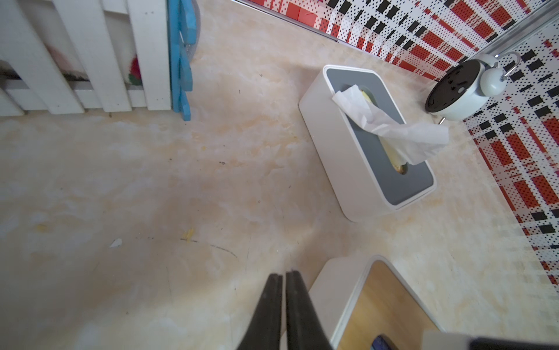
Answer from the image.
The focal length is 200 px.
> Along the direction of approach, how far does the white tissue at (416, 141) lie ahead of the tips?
121 millimeters
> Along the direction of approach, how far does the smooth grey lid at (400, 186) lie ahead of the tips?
128 millimeters
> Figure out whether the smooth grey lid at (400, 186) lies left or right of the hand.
Right
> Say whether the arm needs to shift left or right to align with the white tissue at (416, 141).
Right
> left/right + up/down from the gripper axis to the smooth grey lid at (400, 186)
Right by 133 millimeters and down by 24 millimeters
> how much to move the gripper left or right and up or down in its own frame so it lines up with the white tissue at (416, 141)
Right by 131 millimeters and up by 27 millimeters
